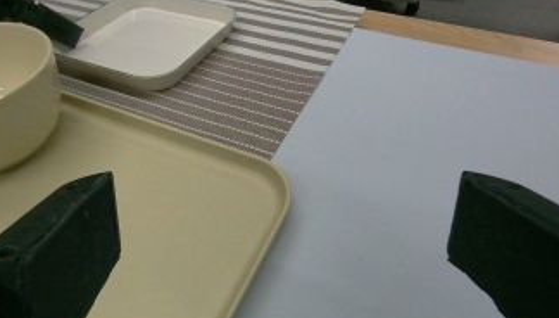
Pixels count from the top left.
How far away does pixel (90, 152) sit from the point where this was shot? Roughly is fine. 26 cm, roughly.
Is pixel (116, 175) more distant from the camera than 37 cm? nope
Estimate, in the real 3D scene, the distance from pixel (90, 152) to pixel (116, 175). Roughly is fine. ~3 cm
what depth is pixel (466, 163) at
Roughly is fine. Somewhere near 27 cm.
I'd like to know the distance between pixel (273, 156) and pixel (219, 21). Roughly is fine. My estimate is 21 cm.
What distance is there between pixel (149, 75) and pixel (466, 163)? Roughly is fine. About 27 cm apart.
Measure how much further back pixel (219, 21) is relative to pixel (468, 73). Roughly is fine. Pixel (219, 21) is 6 cm farther back.
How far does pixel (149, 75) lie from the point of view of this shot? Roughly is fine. Roughly 33 cm from the viewpoint.
